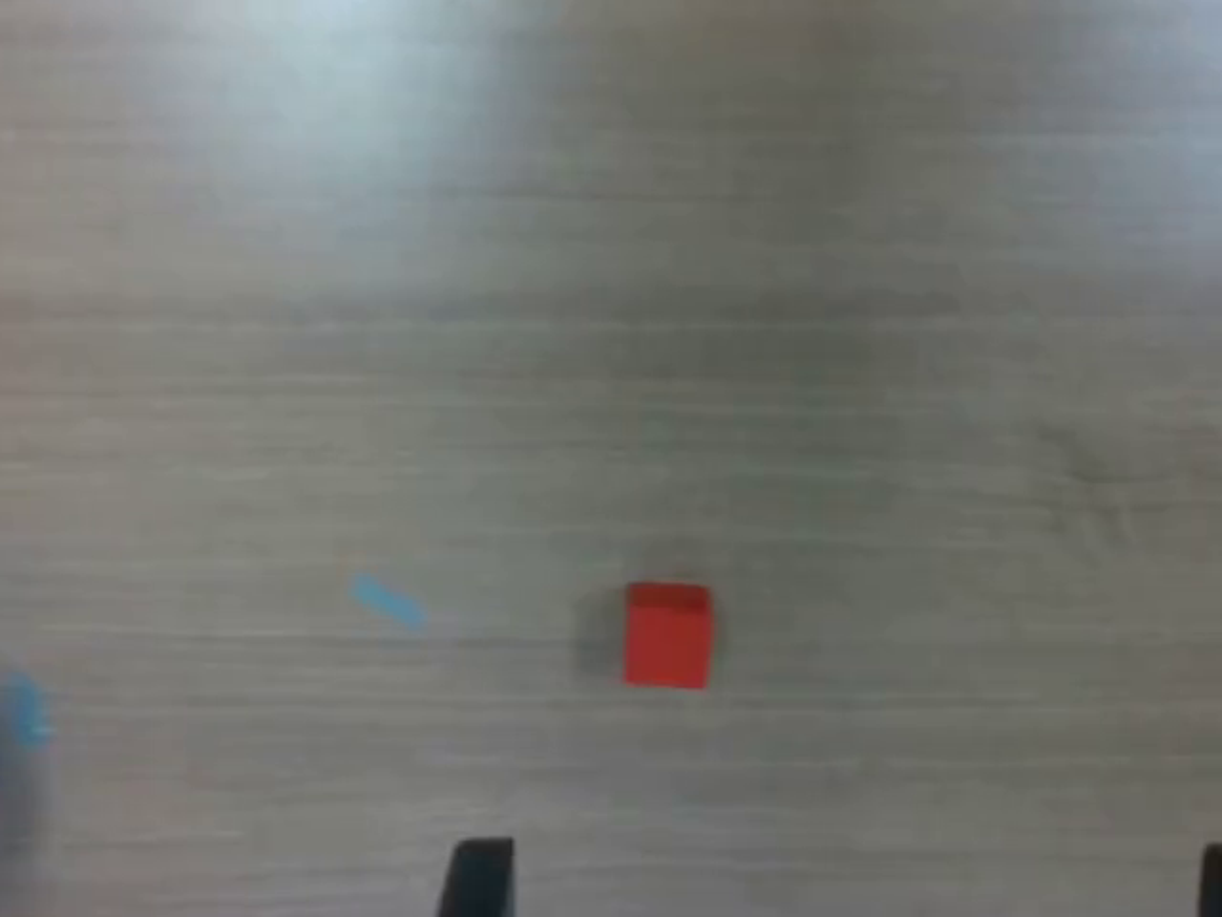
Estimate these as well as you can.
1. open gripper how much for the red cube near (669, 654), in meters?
Approx. 0.025 meters
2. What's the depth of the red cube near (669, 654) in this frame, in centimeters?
Approx. 35.2 centimeters
